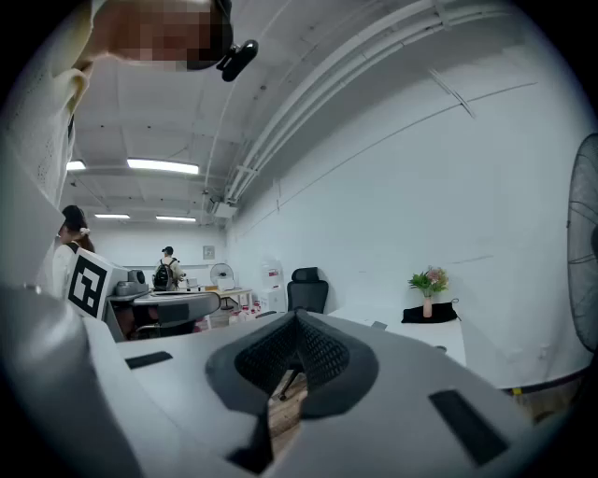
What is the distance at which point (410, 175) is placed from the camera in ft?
2.643

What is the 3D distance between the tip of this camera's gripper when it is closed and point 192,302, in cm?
11.3

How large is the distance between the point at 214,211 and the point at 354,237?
12.058 feet

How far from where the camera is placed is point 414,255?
0.805m

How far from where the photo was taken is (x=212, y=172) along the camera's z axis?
2.738m

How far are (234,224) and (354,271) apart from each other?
4194 mm

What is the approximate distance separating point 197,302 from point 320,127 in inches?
81.80

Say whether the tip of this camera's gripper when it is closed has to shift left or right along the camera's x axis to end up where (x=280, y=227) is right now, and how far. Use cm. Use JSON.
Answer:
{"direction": "left", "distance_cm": 26.6}

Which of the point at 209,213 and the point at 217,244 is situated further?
the point at 217,244

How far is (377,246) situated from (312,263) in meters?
0.747

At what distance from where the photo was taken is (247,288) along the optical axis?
10.645 ft

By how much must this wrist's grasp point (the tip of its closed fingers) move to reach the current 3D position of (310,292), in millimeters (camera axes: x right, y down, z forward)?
(129, 473, 1302)

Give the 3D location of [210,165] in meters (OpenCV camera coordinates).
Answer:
(-1.902, -1.648, 2.542)

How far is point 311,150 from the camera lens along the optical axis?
5.336ft

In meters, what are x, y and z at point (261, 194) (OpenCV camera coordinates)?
(-0.765, -0.960, 2.732)

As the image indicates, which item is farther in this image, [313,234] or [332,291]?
[313,234]

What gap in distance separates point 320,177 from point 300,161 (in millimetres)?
536

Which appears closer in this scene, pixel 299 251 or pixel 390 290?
pixel 390 290

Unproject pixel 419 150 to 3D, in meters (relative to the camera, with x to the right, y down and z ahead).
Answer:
(0.869, -0.661, 0.730)

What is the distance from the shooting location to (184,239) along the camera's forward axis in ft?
14.305

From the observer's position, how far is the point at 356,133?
3.693 feet

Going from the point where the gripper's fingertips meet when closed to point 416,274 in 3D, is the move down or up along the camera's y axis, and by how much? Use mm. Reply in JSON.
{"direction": "down", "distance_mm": 148}

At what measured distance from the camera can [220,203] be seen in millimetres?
3127

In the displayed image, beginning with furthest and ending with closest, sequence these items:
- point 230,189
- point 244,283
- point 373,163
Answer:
point 244,283 > point 230,189 > point 373,163

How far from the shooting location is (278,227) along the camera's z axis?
84.52 inches

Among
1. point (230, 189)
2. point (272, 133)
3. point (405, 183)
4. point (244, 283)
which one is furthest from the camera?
point (244, 283)

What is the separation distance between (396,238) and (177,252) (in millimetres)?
6017
